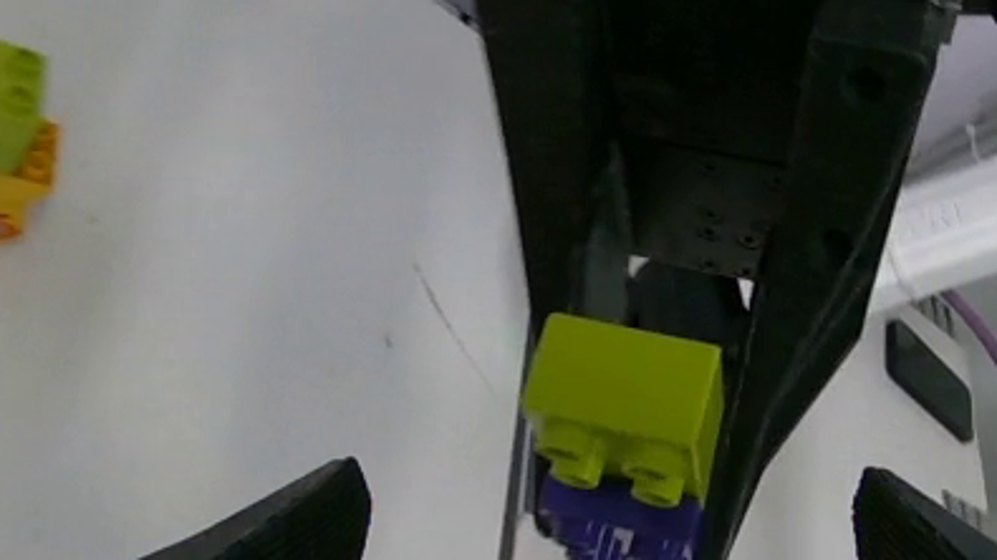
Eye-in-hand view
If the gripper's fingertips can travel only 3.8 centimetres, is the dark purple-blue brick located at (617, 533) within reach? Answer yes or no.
no

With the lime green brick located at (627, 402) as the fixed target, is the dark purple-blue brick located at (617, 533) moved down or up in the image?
up

